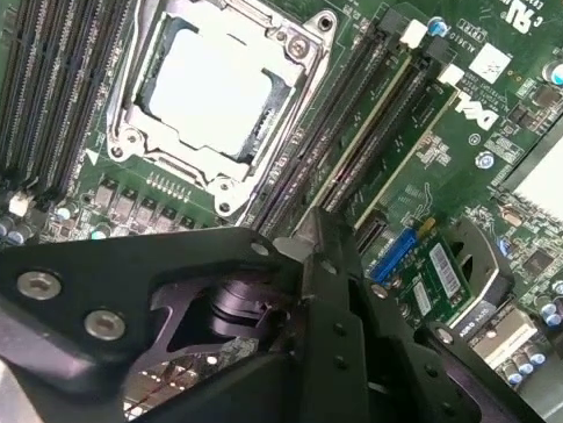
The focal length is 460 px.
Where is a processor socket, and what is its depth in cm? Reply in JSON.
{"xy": [222, 72], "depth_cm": 18.7}
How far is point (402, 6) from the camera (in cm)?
17.9
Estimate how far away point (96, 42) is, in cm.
18.8
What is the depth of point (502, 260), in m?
0.17
